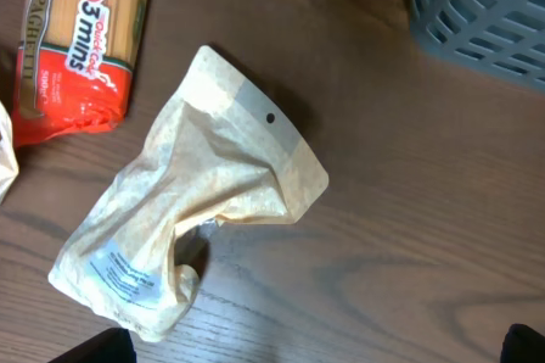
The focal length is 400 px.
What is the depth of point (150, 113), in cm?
32.2
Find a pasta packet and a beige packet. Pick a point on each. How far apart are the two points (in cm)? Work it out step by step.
Pasta packet: pixel (80, 23), depth ≈ 28.3 cm
Beige packet: pixel (226, 168), depth ≈ 28.7 cm
Gap in the image plane ≈ 14.9 cm
Depth gap = 28.7 - 28.3 = 0.4 cm
Total distance = √(gap in the image plane² + depth gap²) = √(14.9² + 0.4²) = 14.9 cm
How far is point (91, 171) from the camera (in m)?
0.32
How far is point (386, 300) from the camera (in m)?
0.34
